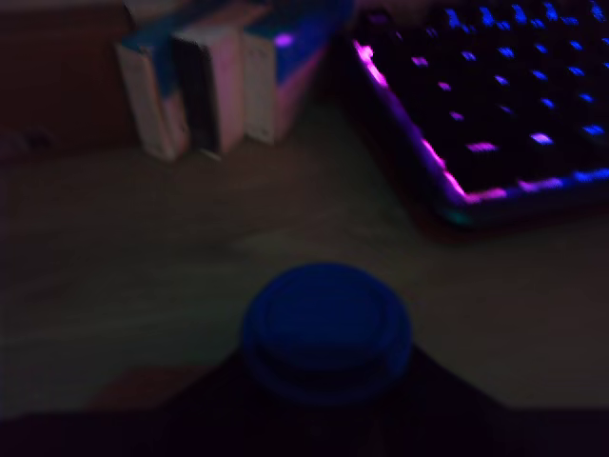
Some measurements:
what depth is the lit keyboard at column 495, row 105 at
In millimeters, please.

167 millimetres

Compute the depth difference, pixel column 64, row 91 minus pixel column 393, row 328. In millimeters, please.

87 millimetres

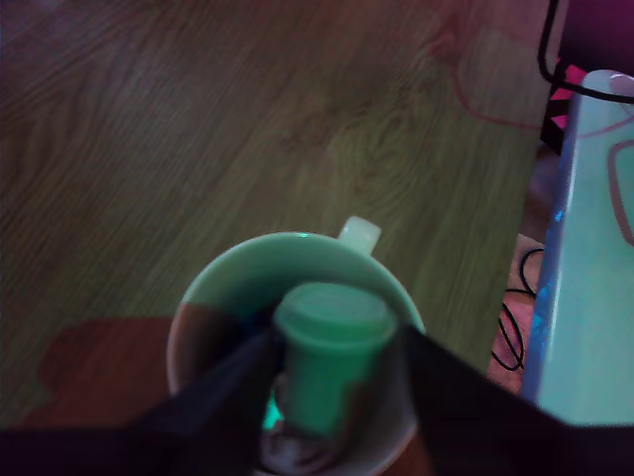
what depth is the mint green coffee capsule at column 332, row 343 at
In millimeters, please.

123 millimetres

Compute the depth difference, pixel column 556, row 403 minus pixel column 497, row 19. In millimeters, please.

-150 millimetres

